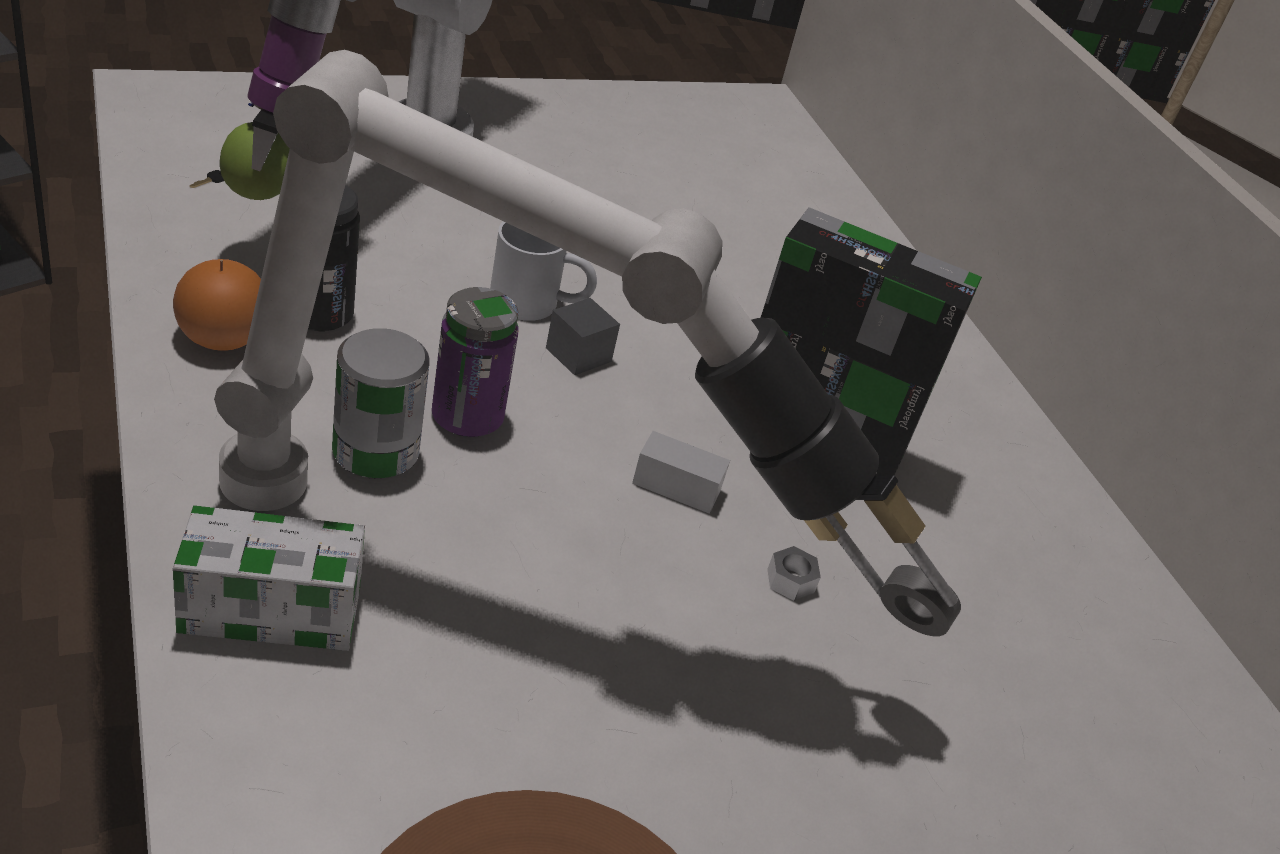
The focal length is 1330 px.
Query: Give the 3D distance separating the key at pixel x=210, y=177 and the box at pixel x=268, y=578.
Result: Approximately 24.9 inches.
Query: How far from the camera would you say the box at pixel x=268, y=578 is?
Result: The depth is 36.6 inches.
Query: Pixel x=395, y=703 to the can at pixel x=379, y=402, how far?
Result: It's about 9.6 inches.
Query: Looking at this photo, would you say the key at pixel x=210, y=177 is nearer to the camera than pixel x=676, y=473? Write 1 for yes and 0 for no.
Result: 0
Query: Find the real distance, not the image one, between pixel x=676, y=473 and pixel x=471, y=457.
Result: Straight line: 7.1 inches.
